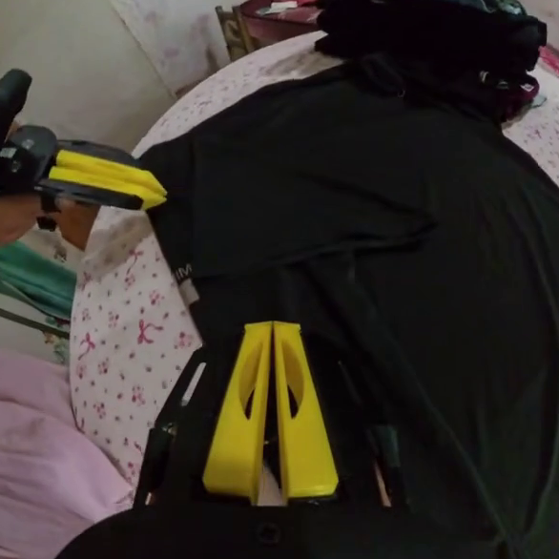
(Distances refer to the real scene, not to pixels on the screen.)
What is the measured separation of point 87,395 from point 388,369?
0.33 meters

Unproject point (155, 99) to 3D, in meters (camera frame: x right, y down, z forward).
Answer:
(-0.794, -1.247, 1.486)

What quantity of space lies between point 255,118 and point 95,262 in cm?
32.2

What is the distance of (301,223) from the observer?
0.28 meters

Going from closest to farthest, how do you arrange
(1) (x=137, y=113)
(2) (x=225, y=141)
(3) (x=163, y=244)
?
(3) (x=163, y=244) < (2) (x=225, y=141) < (1) (x=137, y=113)

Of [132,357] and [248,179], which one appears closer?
[132,357]

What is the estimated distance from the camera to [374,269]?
0.24m

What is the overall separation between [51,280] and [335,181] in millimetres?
842

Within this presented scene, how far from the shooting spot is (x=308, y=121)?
14.07 inches

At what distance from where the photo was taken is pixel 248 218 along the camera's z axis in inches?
11.52

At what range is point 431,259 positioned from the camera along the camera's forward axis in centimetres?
23.6

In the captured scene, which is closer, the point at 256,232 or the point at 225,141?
the point at 256,232

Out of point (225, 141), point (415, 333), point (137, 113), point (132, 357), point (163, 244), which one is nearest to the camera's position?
point (415, 333)

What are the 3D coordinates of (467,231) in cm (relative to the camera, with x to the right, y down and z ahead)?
(19.7, -5.7, 24.3)

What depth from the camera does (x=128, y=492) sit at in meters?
0.18

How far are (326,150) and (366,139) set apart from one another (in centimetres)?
5.7

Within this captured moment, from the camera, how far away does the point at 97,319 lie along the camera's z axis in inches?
11.34

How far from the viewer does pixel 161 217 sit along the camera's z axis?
0.32m

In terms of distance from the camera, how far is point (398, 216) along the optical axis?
26.4cm

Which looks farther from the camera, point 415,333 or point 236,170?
point 236,170

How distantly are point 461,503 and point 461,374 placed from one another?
10.9 centimetres

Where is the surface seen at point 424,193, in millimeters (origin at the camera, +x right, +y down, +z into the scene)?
(160, -101, 272)

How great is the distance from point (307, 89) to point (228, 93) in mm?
164
